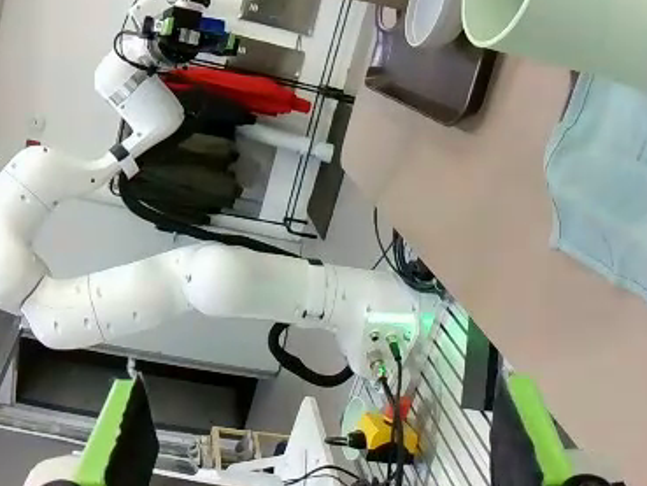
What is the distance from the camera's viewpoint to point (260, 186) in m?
4.59

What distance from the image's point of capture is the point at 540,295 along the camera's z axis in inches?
20.19

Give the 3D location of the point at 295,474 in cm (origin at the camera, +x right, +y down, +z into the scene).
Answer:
(-5.7, 48.7, 128.1)

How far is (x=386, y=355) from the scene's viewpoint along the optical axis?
1.02 metres

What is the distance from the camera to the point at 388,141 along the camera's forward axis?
927 millimetres

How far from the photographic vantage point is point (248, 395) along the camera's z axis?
5241mm

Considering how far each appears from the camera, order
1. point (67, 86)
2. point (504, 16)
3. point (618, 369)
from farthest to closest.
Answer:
point (67, 86) > point (618, 369) > point (504, 16)

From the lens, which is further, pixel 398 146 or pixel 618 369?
pixel 398 146

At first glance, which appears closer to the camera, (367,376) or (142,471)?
(142,471)

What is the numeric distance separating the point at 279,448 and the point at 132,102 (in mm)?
3073

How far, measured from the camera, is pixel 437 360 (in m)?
0.97

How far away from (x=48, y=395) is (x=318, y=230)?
8.473ft

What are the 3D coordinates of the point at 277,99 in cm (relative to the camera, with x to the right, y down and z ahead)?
(-30.4, -95.8, 416.8)

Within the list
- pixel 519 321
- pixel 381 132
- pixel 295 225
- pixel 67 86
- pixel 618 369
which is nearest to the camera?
pixel 618 369

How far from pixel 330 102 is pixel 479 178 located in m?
3.91

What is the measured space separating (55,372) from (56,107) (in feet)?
7.07

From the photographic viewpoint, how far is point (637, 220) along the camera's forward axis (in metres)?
0.39

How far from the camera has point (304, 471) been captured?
1.27m

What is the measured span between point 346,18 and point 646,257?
4148 millimetres

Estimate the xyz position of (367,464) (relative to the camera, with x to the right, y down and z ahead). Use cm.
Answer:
(7.3, 36.4, 100.7)

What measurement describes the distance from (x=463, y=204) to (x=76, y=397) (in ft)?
15.98

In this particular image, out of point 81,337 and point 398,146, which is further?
point 81,337

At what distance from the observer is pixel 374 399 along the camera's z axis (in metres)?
1.04
